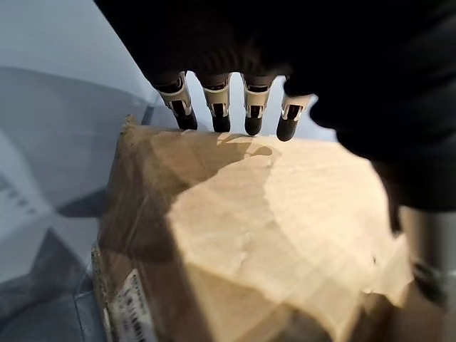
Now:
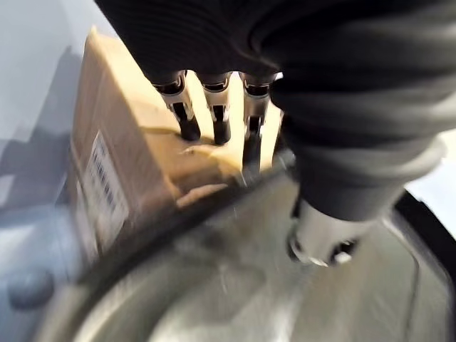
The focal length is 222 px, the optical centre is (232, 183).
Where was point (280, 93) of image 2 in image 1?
on the gripper
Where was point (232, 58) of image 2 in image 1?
on the gripper
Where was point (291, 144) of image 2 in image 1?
on the gripper
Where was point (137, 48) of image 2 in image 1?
on the gripper
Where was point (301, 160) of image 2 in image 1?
on the gripper
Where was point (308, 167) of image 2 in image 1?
on the gripper
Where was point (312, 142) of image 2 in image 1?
on the gripper
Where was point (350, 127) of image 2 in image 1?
on the gripper
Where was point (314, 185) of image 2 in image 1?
on the gripper
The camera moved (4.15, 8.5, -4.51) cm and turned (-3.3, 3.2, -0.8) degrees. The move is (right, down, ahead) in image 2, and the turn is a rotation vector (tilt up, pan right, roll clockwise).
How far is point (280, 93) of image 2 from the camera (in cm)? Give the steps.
In image 1: it moves with the camera, so can't triangulate
Estimated depth ≈ 6.3 cm
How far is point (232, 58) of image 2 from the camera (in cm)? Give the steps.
In image 1: it moves with the camera, so can't triangulate
Estimated depth ≈ 7.8 cm
